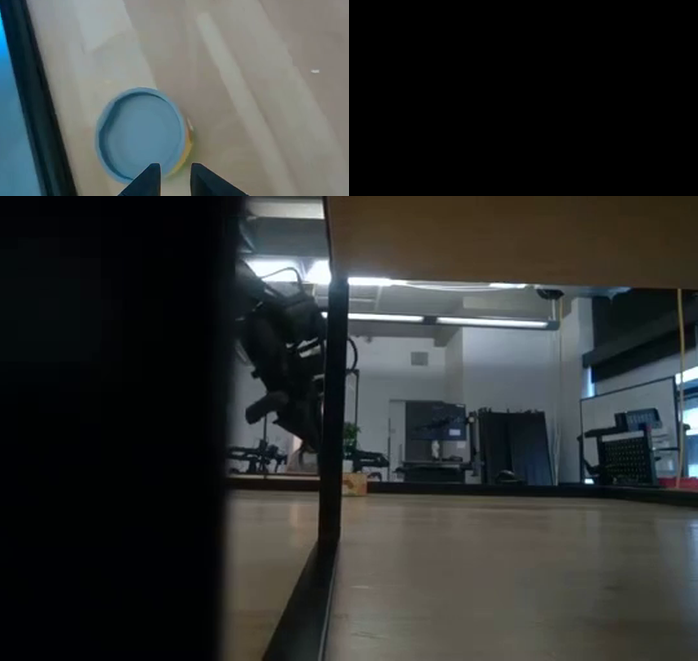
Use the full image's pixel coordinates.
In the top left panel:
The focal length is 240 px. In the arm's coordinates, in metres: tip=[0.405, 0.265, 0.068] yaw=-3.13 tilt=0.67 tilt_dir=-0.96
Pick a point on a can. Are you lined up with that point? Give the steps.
Can: pixel (141, 133)
Going straight down, the gripper lands at: (206, 175)
Offset right in the picture ~ -0.036 m
Offset up in the picture ~ 0.028 m
Picture right, in the arm's axes = (cos(yaw), sin(yaw)) = (cos(-3.13), sin(-3.13)) = (-1.000, -0.012)
Picture up, in the arm's axes = (-sin(yaw), cos(yaw)) = (0.012, -1.000)
Move = offset right * picture right + offset up * picture up = -0.036 * (-1.000, -0.012) + 0.028 * (0.012, -1.000) = (0.036, -0.028) m
Target = tip + move = (0.405, 0.265) + (0.036, -0.028) = (0.441, 0.237) m
Distance to move = sqrt(0.036**2 + (-0.028)**2) = 0.046 m
Lined up (within 0.02 m)? 0.046 >= 0.02, so no
